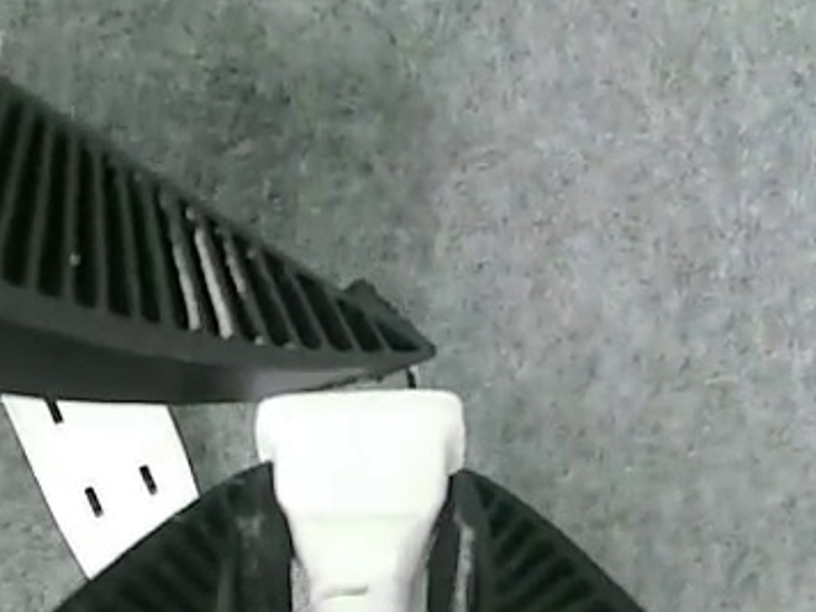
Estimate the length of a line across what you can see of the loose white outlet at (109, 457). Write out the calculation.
Physical size ≈ 2.9 cm
Endpoints: (42, 489), (175, 427)
Apparent size = √((175 − 42)² + (489 − 427)²) = 147 px
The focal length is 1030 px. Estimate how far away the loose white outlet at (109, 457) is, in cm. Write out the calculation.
Distance = focal length × physical size ÷ apparent size = 1030 × 2.9 ÷ 147 = 20.3 cm
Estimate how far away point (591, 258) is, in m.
0.271
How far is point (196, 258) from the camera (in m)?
0.101
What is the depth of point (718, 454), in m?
0.289
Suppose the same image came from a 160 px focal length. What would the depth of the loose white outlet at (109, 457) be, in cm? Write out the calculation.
Distance = focal length × physical size ÷ apparent size = 160 × 2.9 ÷ 147 = 3.2 cm
